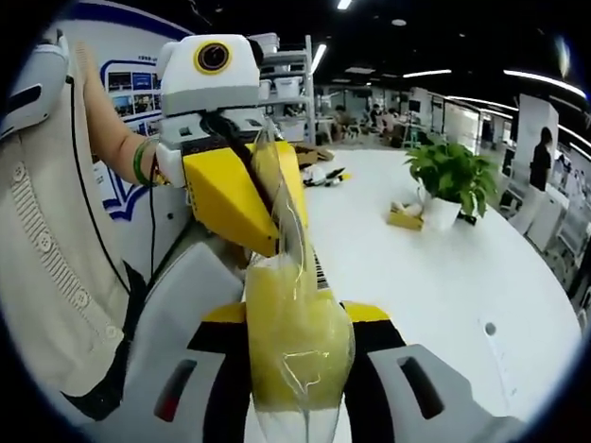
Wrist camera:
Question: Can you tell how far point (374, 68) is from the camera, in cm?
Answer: 410.4

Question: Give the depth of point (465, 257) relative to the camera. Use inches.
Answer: 18.5

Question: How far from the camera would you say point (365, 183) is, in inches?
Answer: 39.0

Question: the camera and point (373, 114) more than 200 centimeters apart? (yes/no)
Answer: yes

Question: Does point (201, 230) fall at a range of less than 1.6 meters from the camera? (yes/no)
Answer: no

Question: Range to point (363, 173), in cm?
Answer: 113.7

